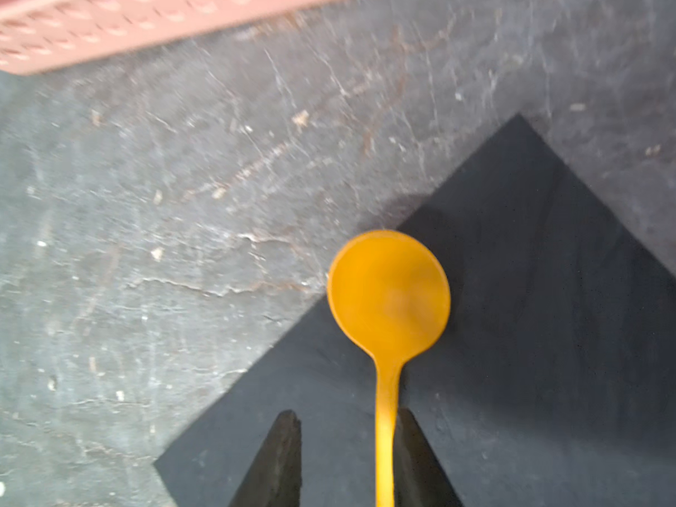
Going by the picture, should the paper napkin near (574, 337) be shifted right or left to make it less off-centre?
=> left
To centre the paper napkin near (574, 337) in the shot, which way should the camera pan, right or left?
=> right
